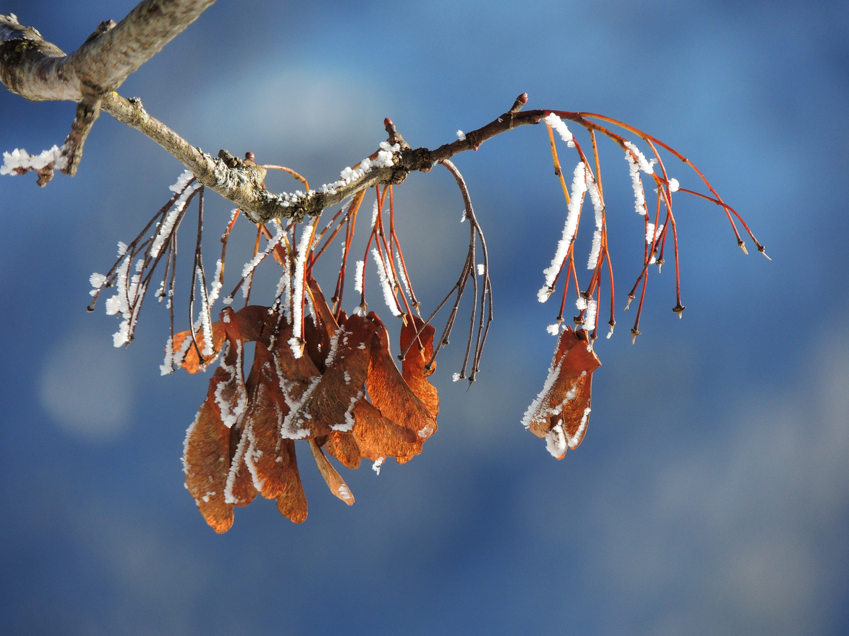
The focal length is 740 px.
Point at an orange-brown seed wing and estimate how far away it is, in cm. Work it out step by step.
Position in the image: (210, 459)
Edges: (216, 369), (216, 532)
Size in the image = 532 - 369 = 163 px
Physical size ≈ 2.9 cm
Depth = focal length * physical size / size in the image = 740 * 2.9 / 163 = 13.2 cm
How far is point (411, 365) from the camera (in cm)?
14.1
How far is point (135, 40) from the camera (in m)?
0.098
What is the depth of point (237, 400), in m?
0.128
